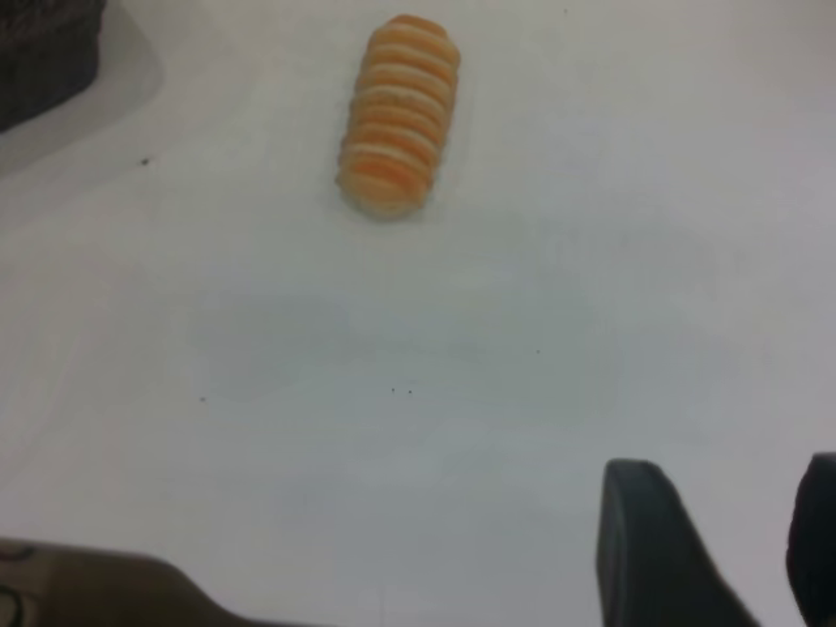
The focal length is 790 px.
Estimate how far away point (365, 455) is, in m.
0.431
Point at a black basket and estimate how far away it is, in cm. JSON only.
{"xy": [47, 35], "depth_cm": 47.1}
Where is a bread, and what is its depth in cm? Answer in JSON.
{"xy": [408, 81], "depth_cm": 49.9}
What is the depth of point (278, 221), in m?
0.494
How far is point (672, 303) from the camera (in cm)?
47.5
